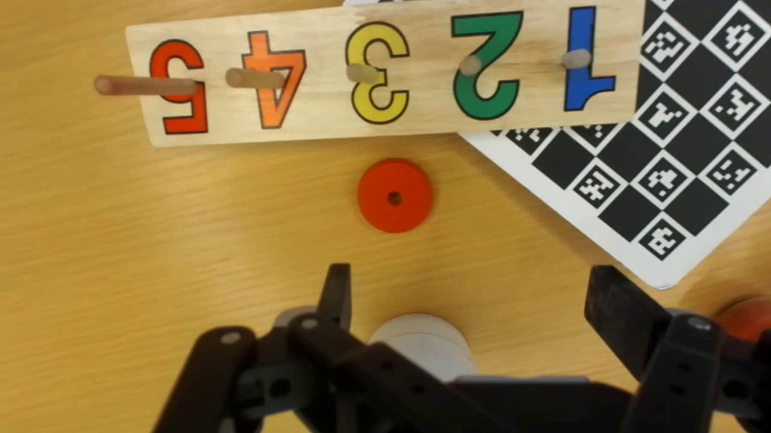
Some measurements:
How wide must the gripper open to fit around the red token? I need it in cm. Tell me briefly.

Approximately 3.7 cm.

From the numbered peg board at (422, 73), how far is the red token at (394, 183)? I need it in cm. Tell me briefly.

5.3 cm or so.

